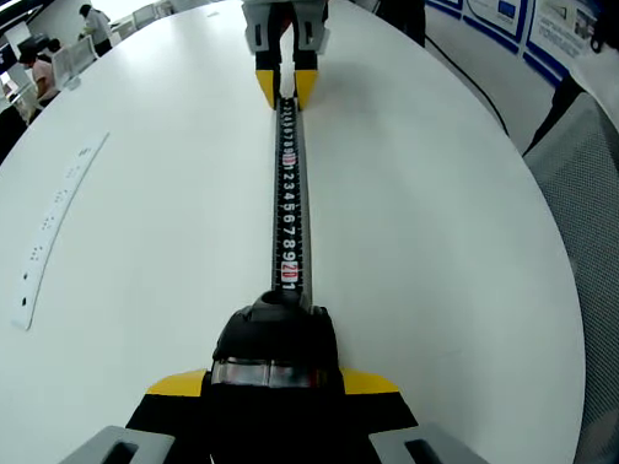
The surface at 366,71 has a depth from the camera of 34 cm.
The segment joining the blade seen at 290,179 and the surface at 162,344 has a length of 16 cm.
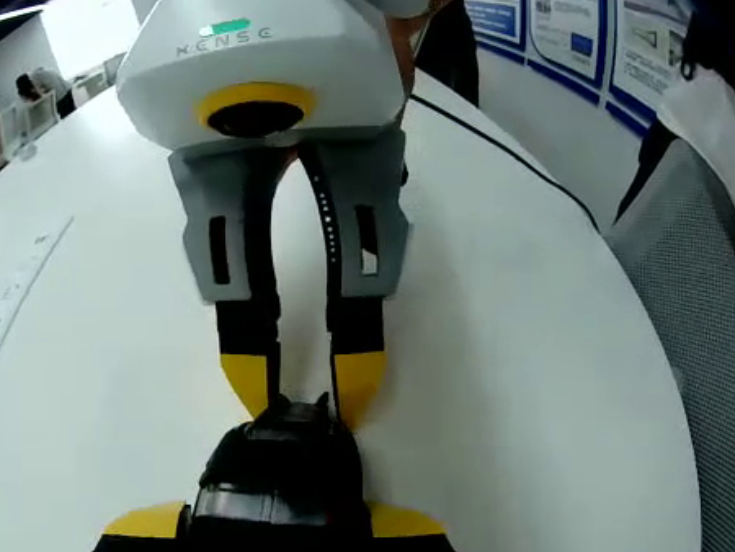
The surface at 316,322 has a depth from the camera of 20 cm.
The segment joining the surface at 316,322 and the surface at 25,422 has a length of 22 cm.
